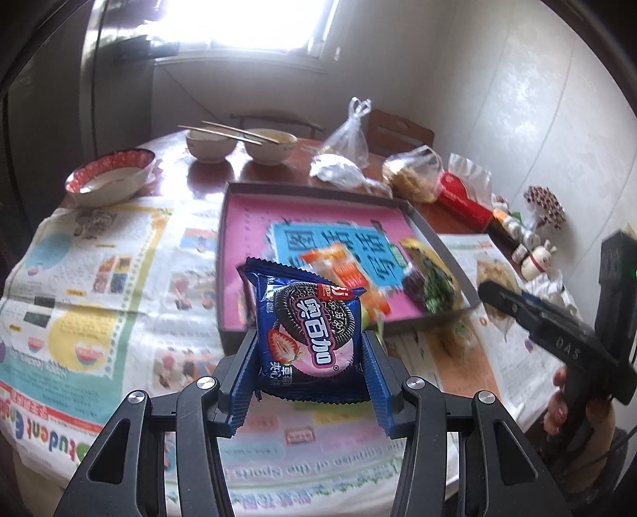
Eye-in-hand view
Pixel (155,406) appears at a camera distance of 6.2 cm.
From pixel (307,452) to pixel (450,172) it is 65.3 cm.
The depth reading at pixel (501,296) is 15.0 cm.
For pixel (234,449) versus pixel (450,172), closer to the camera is pixel (234,449).
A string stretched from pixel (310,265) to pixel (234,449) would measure 17.8 cm.
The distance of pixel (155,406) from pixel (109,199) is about 34.3 cm.
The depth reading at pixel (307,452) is 14.7 cm.
